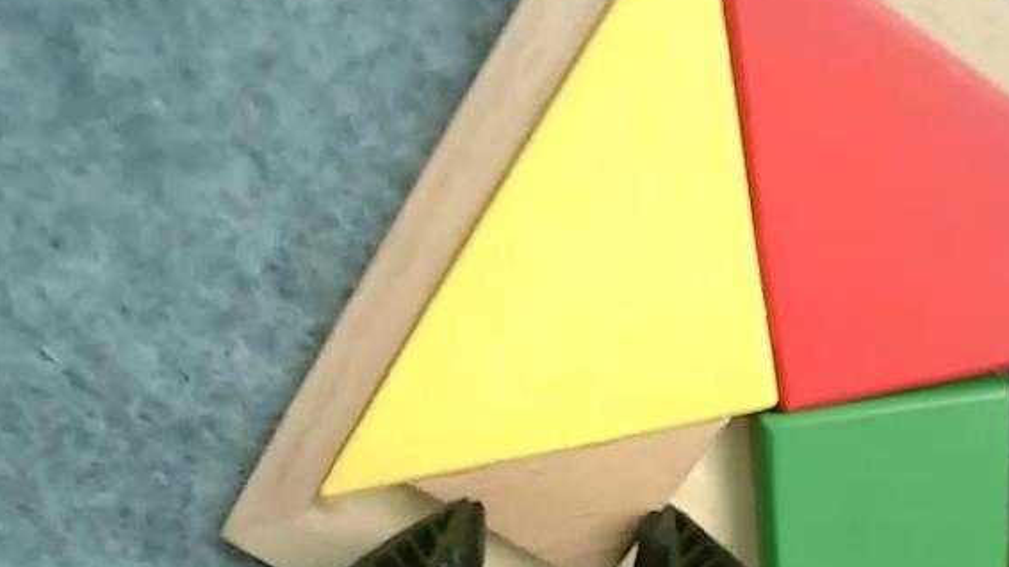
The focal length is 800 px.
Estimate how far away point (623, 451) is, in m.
0.117
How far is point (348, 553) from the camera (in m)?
0.125
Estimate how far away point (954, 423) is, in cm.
11.0
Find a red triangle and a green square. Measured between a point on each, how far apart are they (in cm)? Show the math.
Red triangle: pixel (931, 220), depth ≈ 10.3 cm
Green square: pixel (883, 493), depth ≈ 11.3 cm
Offset in the image plane ≈ 3.6 cm
Depth offset = 11.3 - 10.3 = 1.0 cm
Total distance = √(offset in the image plane² + depth offset²) = √(3.6² + 1.0²) = 3.7 cm
